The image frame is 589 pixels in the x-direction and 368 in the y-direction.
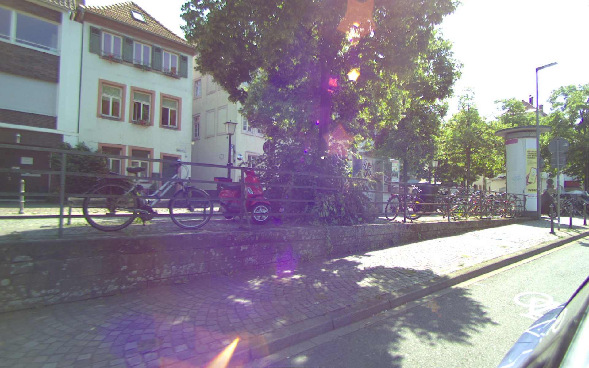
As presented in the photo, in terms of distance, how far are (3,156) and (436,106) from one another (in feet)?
73.3

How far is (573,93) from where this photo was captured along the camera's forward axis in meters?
19.7

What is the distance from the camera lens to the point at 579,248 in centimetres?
767

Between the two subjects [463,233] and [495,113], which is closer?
[463,233]

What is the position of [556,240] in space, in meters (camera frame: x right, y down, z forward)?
(7.32, 1.58, 8.37)

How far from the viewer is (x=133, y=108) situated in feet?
67.1

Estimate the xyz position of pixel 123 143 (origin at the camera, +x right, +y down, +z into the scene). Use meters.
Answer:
(-9.11, -1.95, 16.57)

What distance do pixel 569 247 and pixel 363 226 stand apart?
573cm

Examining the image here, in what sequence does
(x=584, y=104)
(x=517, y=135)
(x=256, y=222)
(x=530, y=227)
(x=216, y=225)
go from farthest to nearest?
(x=584, y=104) → (x=517, y=135) → (x=530, y=227) → (x=256, y=222) → (x=216, y=225)

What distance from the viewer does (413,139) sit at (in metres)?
18.2

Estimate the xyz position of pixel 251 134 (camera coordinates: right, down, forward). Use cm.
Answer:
(-299, -342, 2345)

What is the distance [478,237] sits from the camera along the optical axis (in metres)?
8.46

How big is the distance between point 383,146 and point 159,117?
13858 millimetres

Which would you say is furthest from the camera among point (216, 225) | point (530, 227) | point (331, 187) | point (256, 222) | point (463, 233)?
point (530, 227)

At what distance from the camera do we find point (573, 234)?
9.47 metres

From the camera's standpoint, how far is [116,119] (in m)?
16.4

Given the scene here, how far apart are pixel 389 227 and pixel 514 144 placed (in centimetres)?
1275

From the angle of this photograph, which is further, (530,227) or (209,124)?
(209,124)

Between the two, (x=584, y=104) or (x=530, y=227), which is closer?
(x=530, y=227)

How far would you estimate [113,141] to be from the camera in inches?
641

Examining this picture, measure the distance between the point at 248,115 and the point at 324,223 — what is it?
8.41 metres

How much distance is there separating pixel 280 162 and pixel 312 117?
4.98ft

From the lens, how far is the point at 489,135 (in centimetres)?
2128
